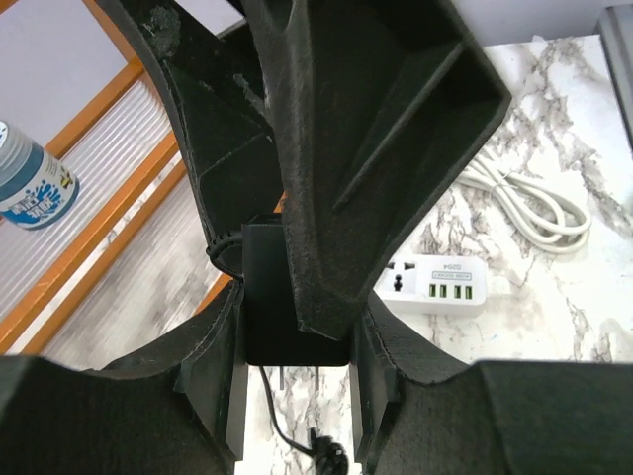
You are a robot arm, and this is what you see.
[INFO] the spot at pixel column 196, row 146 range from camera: 0.14 m
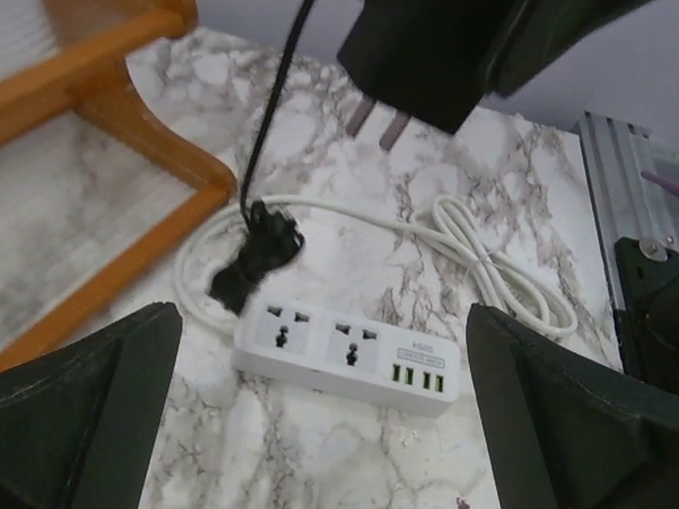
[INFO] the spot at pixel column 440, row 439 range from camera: 0.36 m
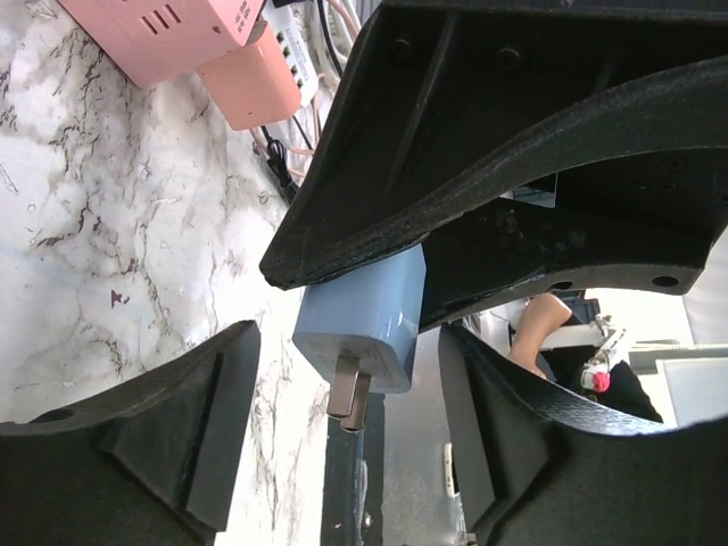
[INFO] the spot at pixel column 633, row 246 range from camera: 0.14 m
